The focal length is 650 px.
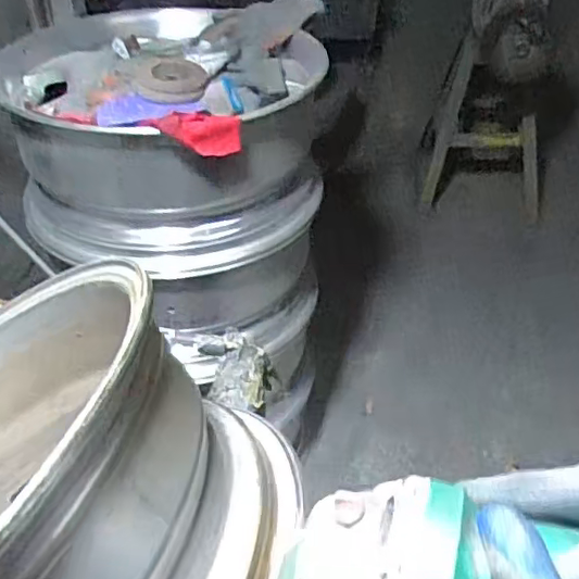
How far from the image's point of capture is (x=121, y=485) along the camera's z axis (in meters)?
0.335

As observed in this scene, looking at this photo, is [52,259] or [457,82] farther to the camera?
[457,82]

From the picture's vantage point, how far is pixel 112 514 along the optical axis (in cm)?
33.0

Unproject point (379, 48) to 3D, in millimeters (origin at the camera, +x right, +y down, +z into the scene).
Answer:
(221, -591, 1619)

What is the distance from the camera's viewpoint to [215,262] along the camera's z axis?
92.7cm

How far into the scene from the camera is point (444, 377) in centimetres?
162.8

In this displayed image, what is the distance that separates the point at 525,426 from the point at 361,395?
1.408ft

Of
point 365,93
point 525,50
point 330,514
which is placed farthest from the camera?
point 365,93

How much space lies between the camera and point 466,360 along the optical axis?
5.458 ft

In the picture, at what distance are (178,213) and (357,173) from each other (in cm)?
126.4

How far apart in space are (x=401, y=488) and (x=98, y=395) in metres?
0.161

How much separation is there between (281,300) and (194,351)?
1.355 feet

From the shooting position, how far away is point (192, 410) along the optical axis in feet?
1.438

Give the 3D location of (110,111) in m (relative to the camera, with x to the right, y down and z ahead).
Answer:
(-0.220, -0.219, 0.808)

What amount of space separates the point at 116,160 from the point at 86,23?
1.278 ft

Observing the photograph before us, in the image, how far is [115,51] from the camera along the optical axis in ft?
3.173

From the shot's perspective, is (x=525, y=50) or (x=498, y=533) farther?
(x=525, y=50)

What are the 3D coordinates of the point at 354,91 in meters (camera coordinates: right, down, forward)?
(0.177, -0.536, 1.788)

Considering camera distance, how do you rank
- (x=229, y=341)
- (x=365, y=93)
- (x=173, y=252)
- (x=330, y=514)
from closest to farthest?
(x=330, y=514) < (x=229, y=341) < (x=173, y=252) < (x=365, y=93)

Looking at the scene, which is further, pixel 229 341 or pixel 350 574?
pixel 229 341

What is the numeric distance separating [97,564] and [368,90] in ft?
5.438

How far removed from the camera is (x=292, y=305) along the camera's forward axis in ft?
3.643

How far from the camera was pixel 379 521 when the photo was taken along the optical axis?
0.332 meters
